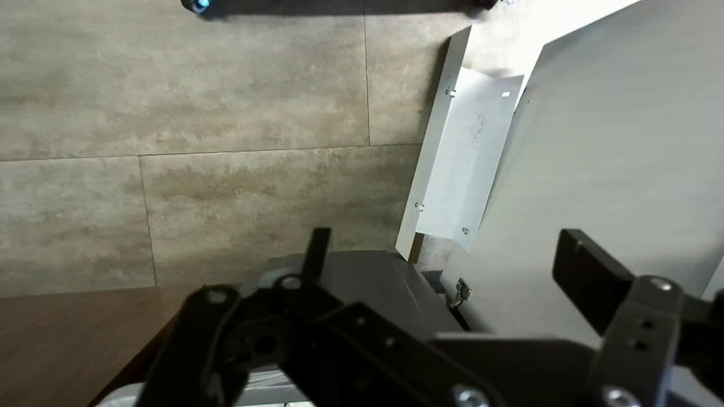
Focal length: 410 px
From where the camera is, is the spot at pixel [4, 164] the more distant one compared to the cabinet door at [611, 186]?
yes

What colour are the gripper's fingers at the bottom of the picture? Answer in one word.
Black

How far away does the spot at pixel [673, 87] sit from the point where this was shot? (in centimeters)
37.0 cm

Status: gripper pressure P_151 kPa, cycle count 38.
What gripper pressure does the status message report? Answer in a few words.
P_151 kPa

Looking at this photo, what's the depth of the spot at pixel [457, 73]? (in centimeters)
73.2 cm

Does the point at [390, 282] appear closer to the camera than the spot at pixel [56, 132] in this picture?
yes

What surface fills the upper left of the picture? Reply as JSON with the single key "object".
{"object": "tiled floor"}

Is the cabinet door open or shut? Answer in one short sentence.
The cabinet door is open.

